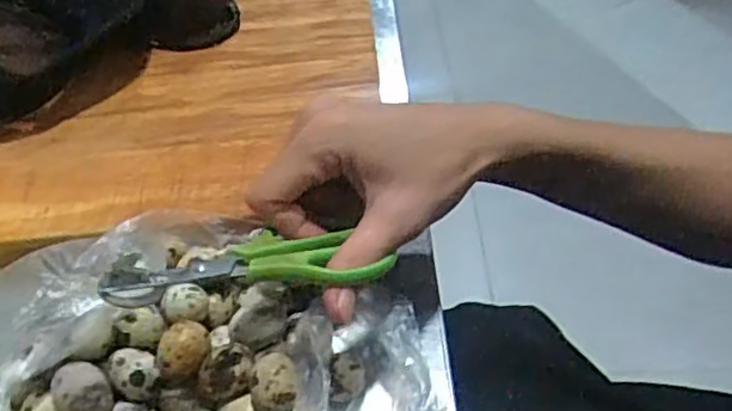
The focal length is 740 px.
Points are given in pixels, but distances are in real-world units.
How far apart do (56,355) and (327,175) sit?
0.159 metres

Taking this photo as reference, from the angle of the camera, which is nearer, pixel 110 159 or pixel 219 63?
pixel 110 159

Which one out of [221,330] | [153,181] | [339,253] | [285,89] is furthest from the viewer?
[285,89]

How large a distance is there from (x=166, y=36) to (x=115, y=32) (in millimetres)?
34

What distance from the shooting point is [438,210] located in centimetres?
37.4

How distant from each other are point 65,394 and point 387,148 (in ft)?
0.633

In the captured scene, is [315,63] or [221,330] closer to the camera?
[221,330]

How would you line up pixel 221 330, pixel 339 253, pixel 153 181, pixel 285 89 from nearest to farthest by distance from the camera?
1. pixel 339 253
2. pixel 221 330
3. pixel 153 181
4. pixel 285 89

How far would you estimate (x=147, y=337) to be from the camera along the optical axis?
0.369 meters

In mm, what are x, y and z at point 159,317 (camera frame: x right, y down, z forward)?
(-103, 56, 367)

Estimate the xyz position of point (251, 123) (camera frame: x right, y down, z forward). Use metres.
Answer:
(-0.072, -0.051, 0.463)

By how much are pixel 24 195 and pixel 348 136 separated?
20.6 cm

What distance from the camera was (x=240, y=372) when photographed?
1.159 feet

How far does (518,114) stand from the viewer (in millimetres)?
405

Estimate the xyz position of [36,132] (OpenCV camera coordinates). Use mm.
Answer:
(-212, -47, 475)

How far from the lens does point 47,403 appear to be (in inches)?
14.22

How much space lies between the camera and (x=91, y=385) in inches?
13.79

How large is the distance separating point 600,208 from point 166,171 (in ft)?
0.847

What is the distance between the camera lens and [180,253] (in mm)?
400

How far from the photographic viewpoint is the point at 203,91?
487 millimetres

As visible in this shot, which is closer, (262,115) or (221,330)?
(221,330)

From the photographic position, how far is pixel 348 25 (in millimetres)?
528

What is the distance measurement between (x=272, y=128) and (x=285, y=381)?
0.565ft
